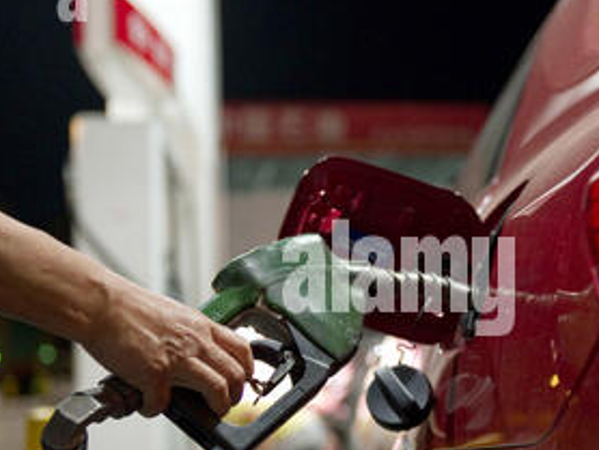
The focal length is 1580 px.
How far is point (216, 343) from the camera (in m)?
1.358
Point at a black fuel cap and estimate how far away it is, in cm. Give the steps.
Position in the image: (399, 397)
Endpoints: (367, 395), (434, 399)
Apparent size = √((434 - 367)² + (399 - 395)²) = 67 px
Physical size ≈ 6.3 cm
Distance = focal length · physical size / apparent size = 1580 · 6.3 / 67 = 148.6 cm
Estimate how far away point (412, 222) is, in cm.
154.1
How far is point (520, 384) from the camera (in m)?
1.337
